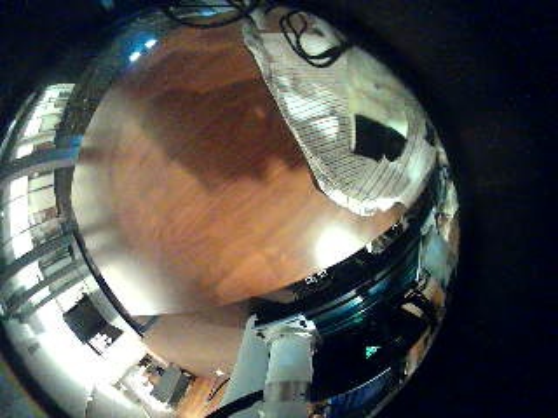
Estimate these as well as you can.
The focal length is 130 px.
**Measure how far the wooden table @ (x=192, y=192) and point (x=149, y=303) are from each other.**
About 32.8 cm

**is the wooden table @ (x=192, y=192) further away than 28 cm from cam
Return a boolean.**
False

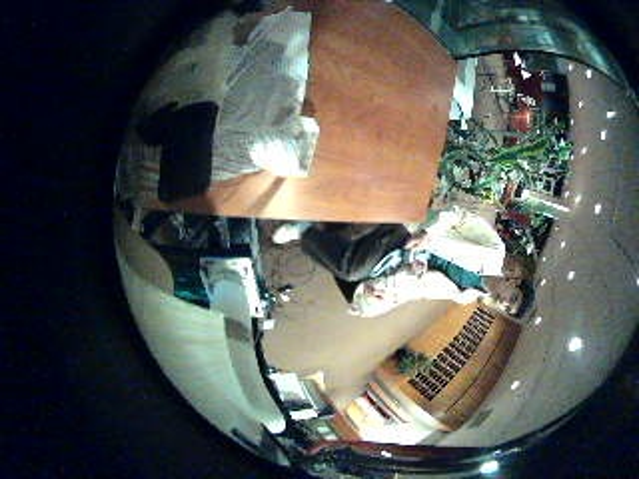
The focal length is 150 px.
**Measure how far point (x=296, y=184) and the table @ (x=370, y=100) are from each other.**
About 21.9 cm

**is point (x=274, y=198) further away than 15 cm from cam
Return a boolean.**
True

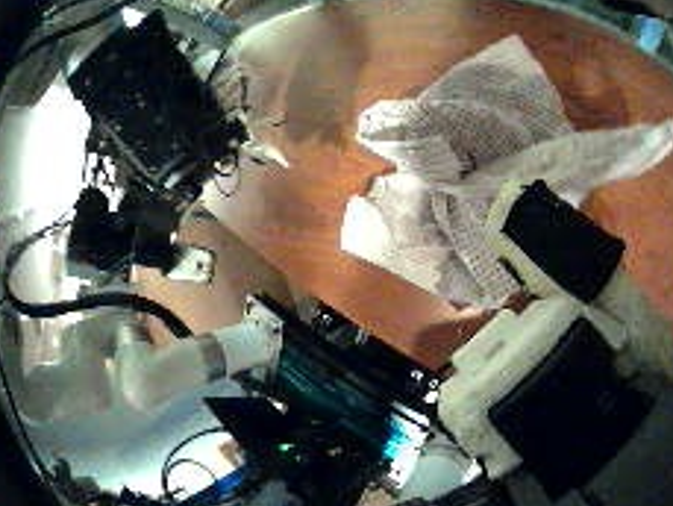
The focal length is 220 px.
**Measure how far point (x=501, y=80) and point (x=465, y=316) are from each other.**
About 26.6 cm

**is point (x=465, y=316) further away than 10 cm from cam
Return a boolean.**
True

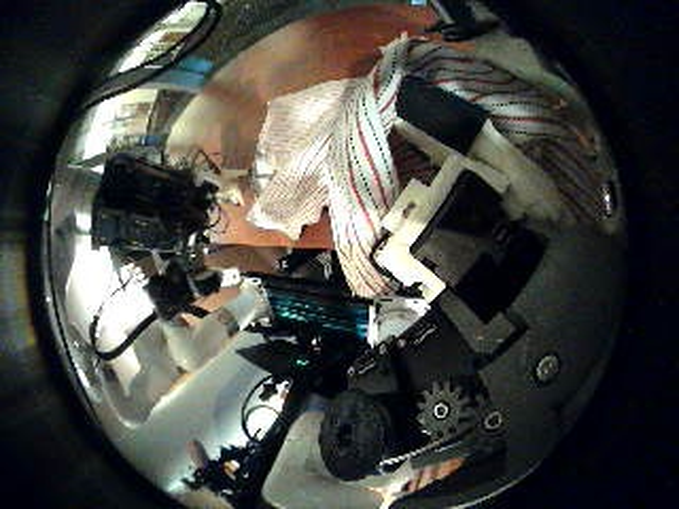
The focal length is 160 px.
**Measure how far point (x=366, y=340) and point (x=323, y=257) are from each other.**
About 47.3 cm

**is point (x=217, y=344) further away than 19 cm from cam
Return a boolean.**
True

